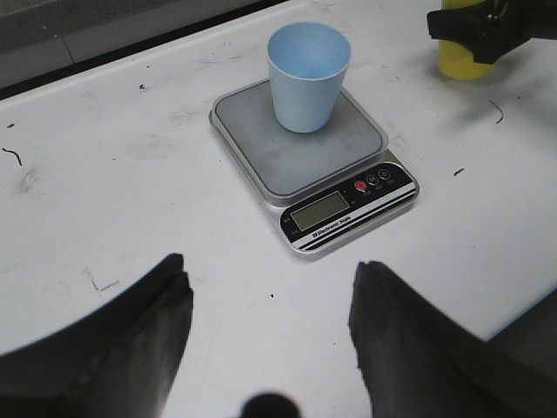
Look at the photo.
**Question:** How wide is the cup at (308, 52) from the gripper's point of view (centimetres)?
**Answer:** The cup at (308, 52): about 6.4 cm.

